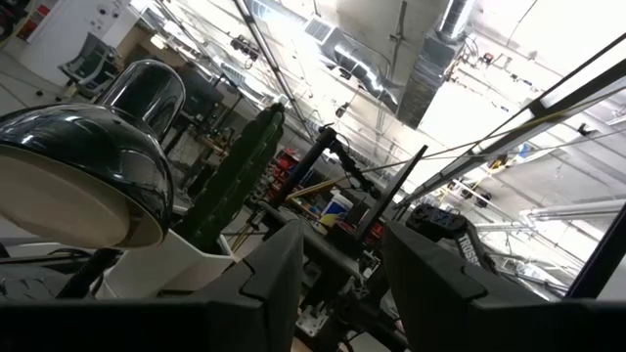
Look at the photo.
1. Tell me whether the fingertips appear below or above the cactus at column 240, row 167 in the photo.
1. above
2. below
2
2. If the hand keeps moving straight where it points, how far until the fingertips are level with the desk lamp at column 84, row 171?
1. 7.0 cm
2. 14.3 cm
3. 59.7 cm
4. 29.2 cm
1
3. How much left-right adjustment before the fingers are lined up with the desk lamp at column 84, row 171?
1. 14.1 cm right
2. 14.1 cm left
2
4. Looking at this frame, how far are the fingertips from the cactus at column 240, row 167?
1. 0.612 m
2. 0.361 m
2
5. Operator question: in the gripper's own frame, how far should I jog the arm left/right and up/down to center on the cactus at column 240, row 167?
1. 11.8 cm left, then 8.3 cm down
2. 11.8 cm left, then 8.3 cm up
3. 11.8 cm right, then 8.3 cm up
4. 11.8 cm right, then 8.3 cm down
1
